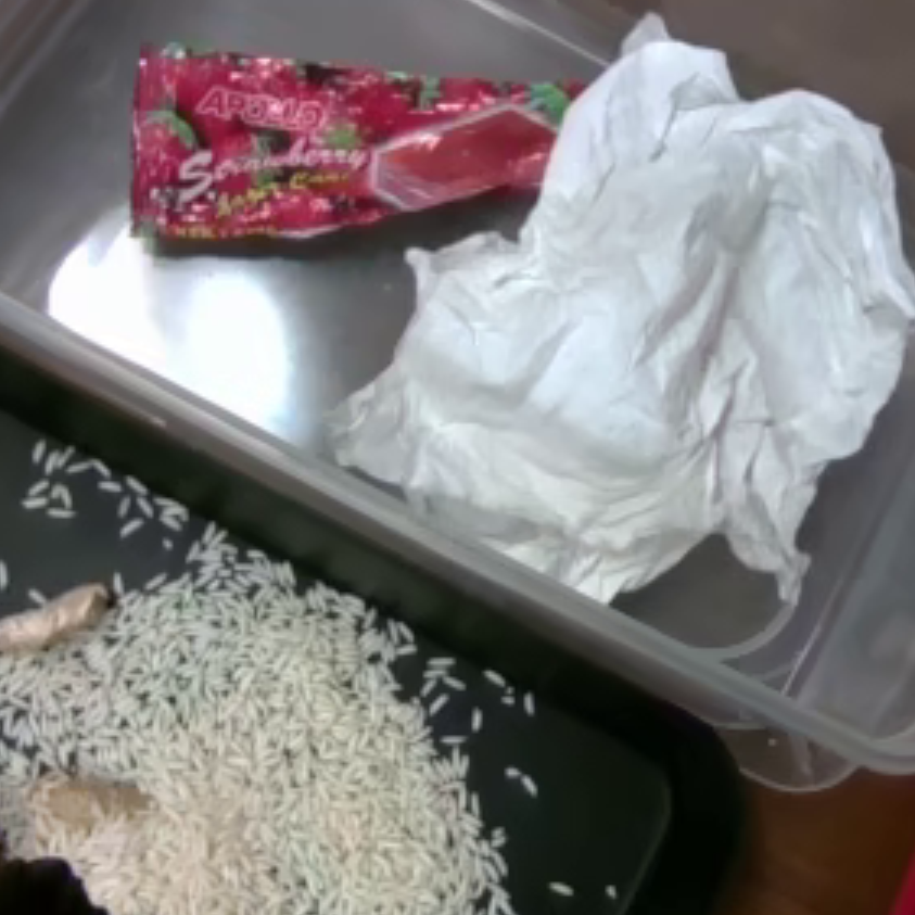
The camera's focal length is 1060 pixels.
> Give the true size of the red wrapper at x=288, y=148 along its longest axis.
Approx. 114 mm
